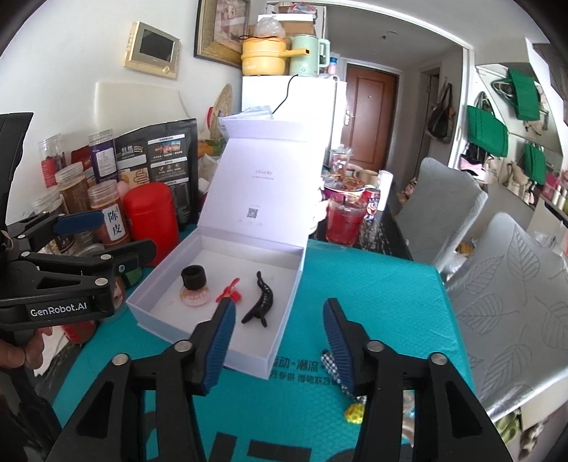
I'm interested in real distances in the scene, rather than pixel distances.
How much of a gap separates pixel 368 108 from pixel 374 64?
825 mm

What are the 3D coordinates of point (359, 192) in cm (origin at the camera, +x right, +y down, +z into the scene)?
(19.8, -10.2, 55.7)

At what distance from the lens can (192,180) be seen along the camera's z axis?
488mm

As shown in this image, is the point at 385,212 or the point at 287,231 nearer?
the point at 287,231

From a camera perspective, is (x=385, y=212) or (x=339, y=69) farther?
(x=339, y=69)

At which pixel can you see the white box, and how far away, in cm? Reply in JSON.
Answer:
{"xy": [284, 322], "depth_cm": 27.7}

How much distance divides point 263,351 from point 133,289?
271 mm

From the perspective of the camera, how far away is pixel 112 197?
28.8 centimetres

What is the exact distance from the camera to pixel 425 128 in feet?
5.801

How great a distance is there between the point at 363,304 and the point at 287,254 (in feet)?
0.541

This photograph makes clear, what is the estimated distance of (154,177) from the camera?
43.2 cm

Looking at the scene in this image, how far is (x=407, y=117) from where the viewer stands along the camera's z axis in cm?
270.0

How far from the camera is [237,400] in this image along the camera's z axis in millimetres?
211

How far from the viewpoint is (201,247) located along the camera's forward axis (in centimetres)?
45.1

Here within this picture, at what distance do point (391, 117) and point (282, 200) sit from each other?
388.5cm

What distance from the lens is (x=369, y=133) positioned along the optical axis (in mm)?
3476

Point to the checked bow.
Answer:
(329, 361)

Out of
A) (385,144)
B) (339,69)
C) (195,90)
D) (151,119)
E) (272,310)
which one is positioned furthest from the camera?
(385,144)

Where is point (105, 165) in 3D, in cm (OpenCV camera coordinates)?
(-34.7, -13.5, 32.2)
